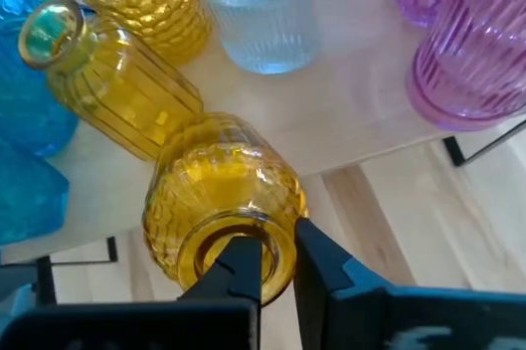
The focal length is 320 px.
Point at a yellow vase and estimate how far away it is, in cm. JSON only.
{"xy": [112, 81], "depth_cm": 16.6}
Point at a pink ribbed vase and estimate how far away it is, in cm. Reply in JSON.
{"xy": [481, 70], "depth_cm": 13.9}
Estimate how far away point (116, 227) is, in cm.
24.4
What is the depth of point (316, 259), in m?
0.08
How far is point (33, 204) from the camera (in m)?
0.21
